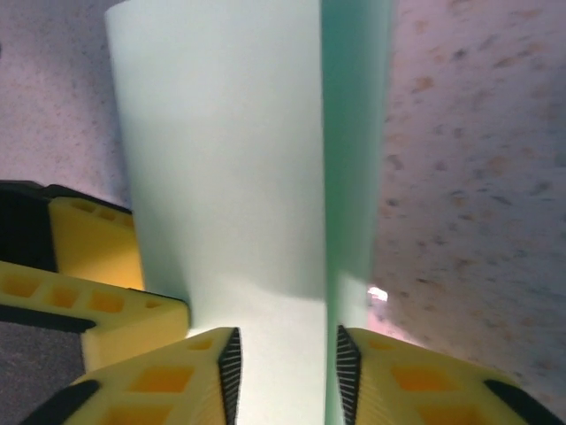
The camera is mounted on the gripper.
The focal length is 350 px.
<question>Is the spot at (553,406) or the spot at (108,282) the nearer one?</question>
<answer>The spot at (553,406)</answer>
<question>whether the spot at (442,302) is farther from the viewer than the spot at (77,58)
Write 1 for yes and 0 for no.</question>
<answer>0</answer>
<question>How far does the camera sit from the spot at (396,329) (mm)?</question>
<answer>99 mm</answer>
<question>What is the depth value of the spot at (61,194) (mm)?</question>
<answer>154 mm</answer>
